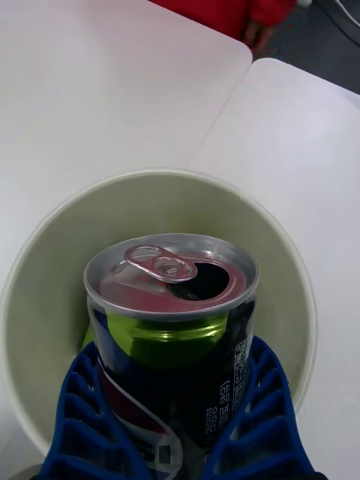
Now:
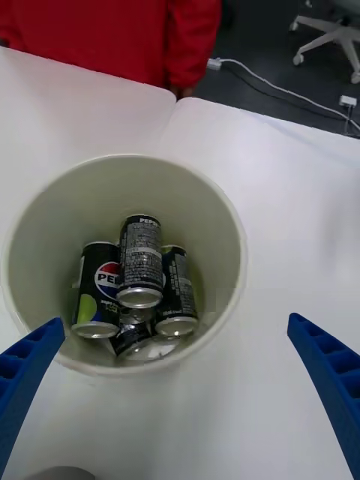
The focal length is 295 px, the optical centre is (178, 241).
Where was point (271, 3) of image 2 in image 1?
out of view
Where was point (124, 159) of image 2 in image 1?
[172, 178]
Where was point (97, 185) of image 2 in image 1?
[133, 201]
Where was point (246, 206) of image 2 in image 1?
[309, 216]
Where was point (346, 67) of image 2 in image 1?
out of view
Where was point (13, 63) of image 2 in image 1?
out of view
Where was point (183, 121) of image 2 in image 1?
[253, 91]
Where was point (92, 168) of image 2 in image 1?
[129, 184]
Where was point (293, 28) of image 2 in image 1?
out of view
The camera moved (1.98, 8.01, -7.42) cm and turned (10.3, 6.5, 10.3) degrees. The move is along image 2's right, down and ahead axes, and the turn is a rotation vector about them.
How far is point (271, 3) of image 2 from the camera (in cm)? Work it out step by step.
Match in image 1: out of view, so can't triangulate
Estimated depth ≈ 248.8 cm
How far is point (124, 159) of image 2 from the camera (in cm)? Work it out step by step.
Match in image 1: (172, 178)
Lens distortion: small
Corrected for the turn = (172, 178) rotated by (-10.3, -6.5, -10.3) degrees = (133, 236)
Parallax in y = 236 - 159 = 77 px
Pixels from centre = 236 - 241 = -5 px
Depth = (focal length · move down - pixels from centre · move ahead) / parallax = (295 · 8.01 - (-5) · (-7.42)) / 77 = (2362.95 - 37.1) / 77 = 2325.85 / 77 = 30.2 cm
